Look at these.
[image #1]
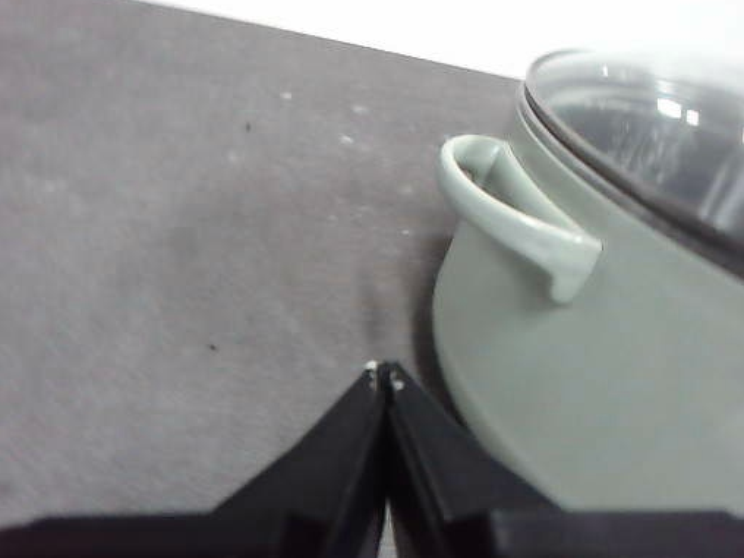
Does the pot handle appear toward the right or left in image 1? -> right
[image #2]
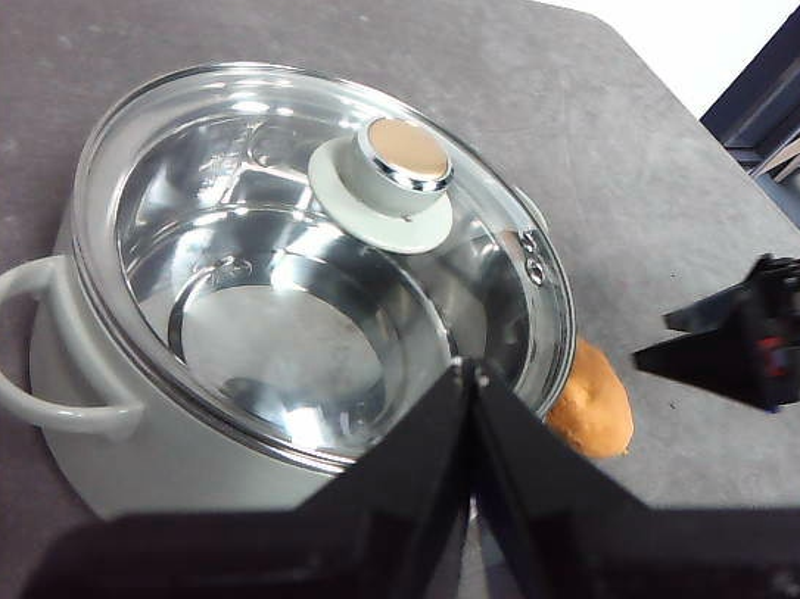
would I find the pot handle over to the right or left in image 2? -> left
